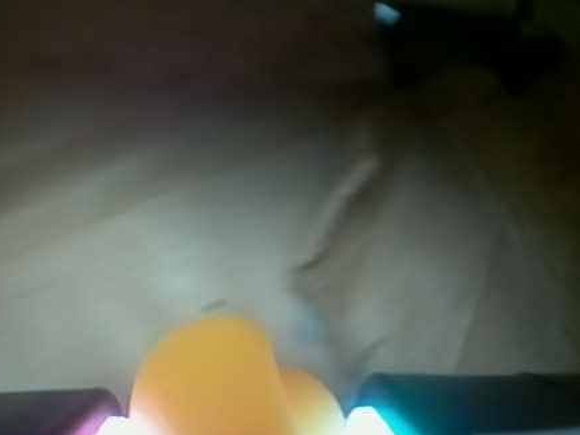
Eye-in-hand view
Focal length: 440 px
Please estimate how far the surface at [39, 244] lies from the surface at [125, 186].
It comes to 2.6 cm.

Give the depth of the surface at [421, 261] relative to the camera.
About 11.0 cm from the camera.

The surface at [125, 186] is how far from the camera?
Roughly 10.6 cm from the viewpoint.

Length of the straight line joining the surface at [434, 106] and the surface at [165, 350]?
They're about 8.7 cm apart.

